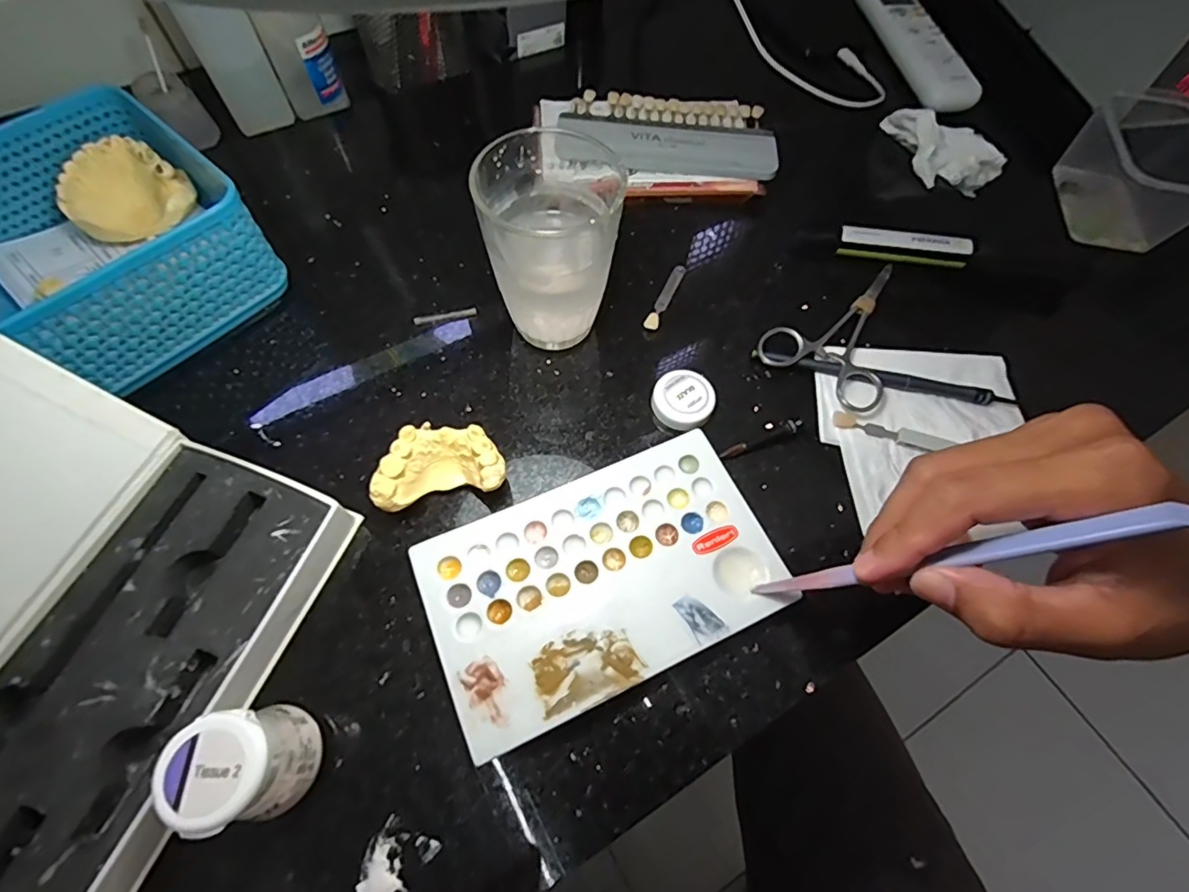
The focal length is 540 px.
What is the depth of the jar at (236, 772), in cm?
19.2
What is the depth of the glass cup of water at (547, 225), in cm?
27.8
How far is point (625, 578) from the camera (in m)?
0.24
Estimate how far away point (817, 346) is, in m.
0.31
